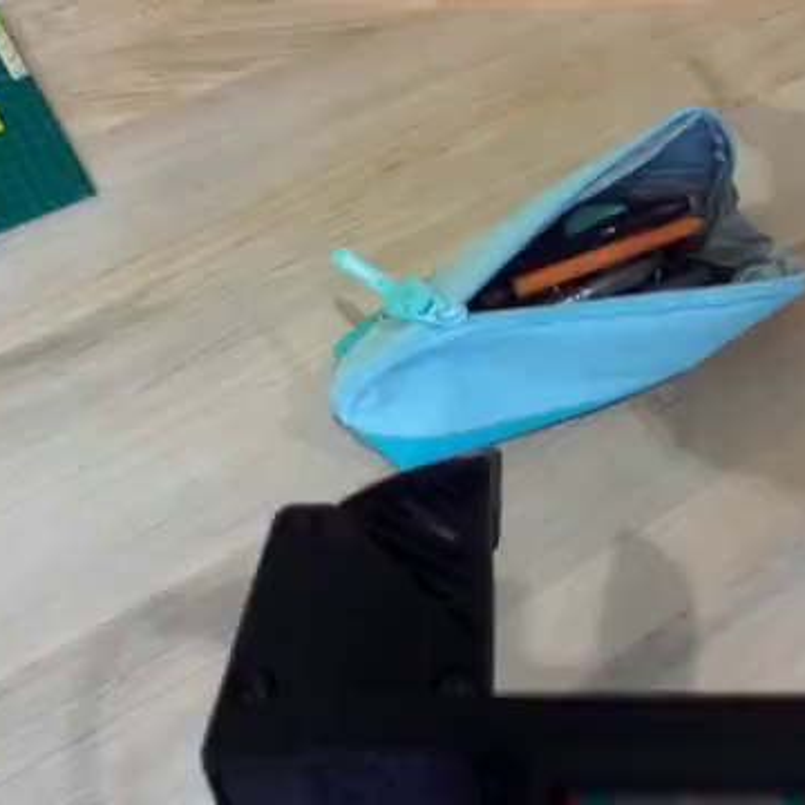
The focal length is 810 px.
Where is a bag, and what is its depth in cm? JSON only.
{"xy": [459, 376], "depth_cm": 35.7}
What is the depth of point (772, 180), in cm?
49.4
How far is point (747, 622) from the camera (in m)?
0.42
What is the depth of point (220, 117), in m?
0.44
